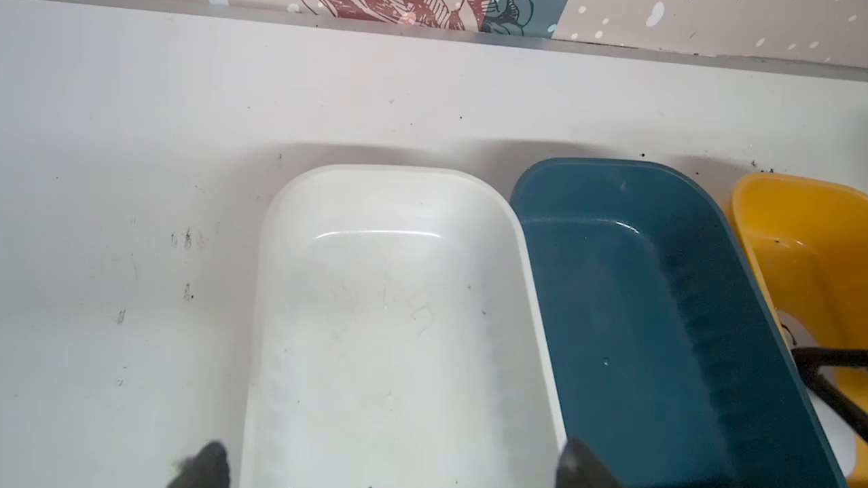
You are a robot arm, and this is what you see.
[request] To get to the white oblong plastic box at (405, 434), must the dark teal plastic tub at (681, 394) move right or left in the picture?
A: right
B: left
[reply] B: left
[request] Is 8 centimetres of forward travel enough to carry the fingertips beyond the point where they line up with the dark teal plastic tub at (681, 394)?
A: Yes
B: No
[reply] B: No
